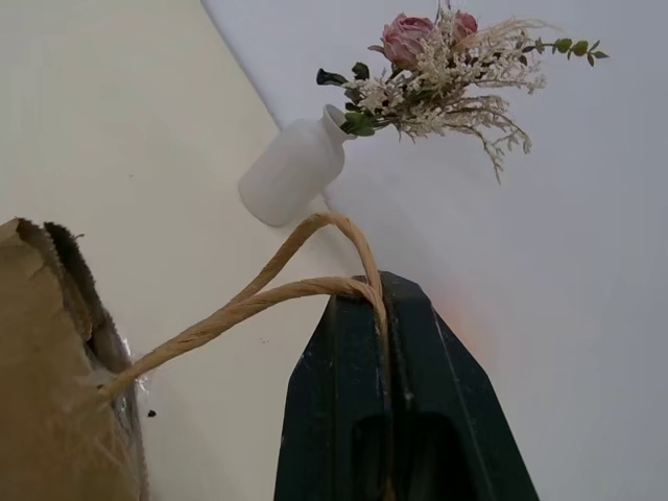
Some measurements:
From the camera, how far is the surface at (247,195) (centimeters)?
Around 49.6 cm.
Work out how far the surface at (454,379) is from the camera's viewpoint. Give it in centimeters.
Around 6.4 cm.
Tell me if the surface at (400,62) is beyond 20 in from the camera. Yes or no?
No.
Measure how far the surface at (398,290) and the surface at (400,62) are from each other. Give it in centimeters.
Around 32.1 cm.
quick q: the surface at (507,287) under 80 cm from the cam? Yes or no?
Yes.
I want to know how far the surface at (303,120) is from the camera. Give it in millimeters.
Around 456 mm.
